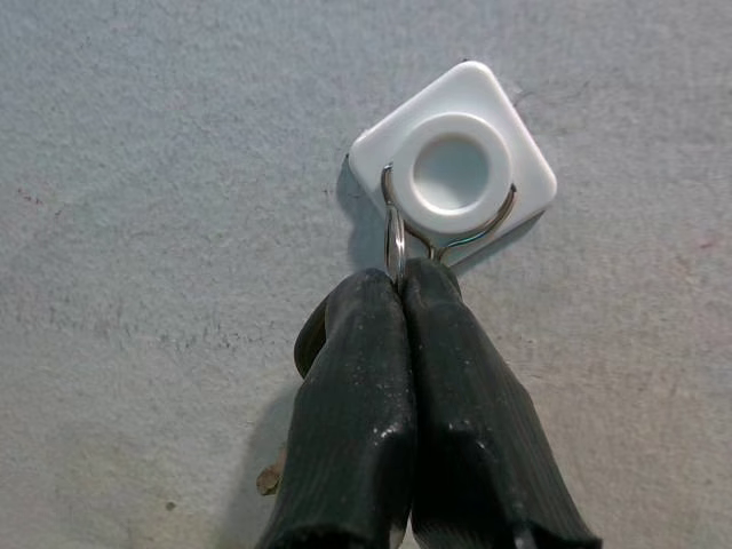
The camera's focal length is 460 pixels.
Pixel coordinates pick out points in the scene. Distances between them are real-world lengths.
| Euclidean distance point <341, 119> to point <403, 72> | 20mm. |
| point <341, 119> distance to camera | 124mm. |
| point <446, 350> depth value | 66mm. |
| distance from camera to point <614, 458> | 127mm. |
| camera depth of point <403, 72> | 118mm. |
